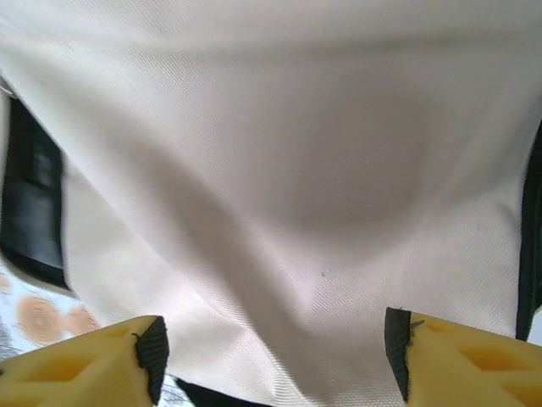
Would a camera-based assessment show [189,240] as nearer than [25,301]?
Yes

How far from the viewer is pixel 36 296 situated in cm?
24.2

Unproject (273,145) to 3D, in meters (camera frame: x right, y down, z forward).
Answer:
(0.000, -0.025, 0.143)

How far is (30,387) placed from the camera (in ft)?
0.193

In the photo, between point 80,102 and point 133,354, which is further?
point 80,102

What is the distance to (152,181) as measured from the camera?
15.1 centimetres

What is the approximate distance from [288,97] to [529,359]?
11.3cm

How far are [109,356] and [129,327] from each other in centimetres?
1.4

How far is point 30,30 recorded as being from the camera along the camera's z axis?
0.442 feet

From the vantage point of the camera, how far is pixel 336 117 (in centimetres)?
13.9

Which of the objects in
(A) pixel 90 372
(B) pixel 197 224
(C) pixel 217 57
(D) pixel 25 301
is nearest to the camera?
(A) pixel 90 372

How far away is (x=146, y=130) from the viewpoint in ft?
0.479

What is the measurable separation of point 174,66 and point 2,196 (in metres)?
0.131

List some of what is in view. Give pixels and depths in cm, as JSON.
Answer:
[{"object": "black strap", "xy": [30, 204], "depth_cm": 18.6}]

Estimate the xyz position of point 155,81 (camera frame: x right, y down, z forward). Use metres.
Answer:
(-0.049, -0.051, 0.138)

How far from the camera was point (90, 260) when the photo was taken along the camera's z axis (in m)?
0.189

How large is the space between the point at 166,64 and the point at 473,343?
13.8cm

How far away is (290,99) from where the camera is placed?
0.137 m
